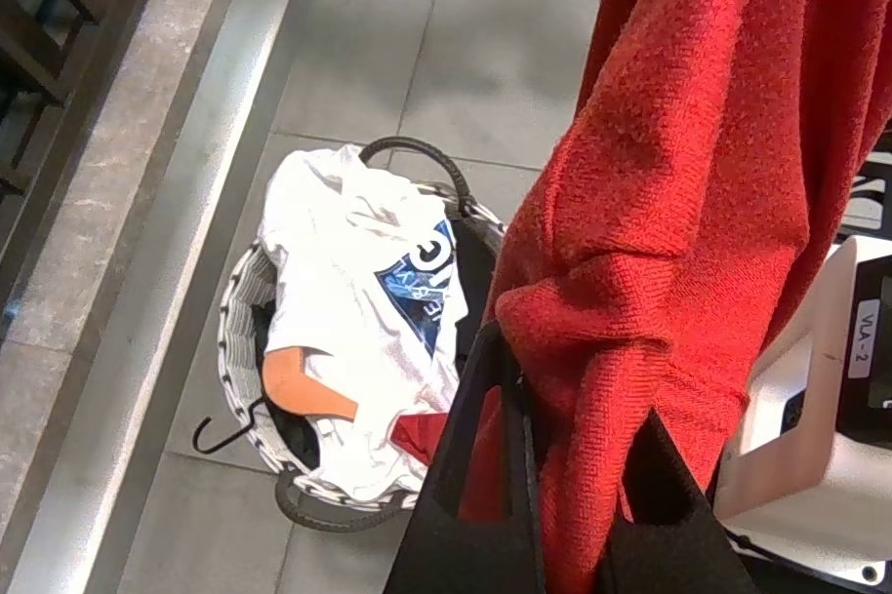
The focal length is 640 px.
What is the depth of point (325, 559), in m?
0.984
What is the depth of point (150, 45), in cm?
89.8
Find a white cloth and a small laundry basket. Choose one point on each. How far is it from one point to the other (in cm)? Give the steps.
White cloth: at (357, 242), depth ≈ 71.9 cm
Small laundry basket: at (284, 437), depth ≈ 71.3 cm
Offset across the image ≈ 23.4 cm
Depth offset = 71.9 − 71.3 = 0.6 cm
Total distance = √(offset across the image² + depth offset²) = √(23.4² + 0.6²) = 23.4 cm
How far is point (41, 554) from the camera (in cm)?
82.2
